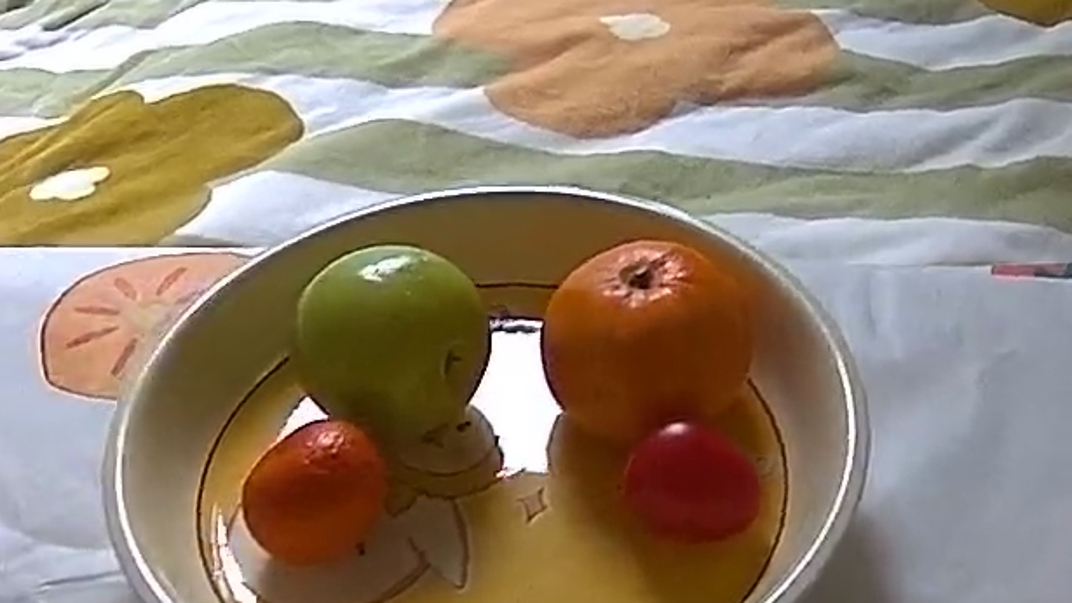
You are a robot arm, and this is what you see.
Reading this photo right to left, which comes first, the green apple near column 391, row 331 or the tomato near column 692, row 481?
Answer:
The tomato.
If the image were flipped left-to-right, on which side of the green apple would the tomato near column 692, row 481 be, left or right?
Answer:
Left.
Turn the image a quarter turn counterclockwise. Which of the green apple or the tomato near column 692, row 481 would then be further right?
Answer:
The tomato.
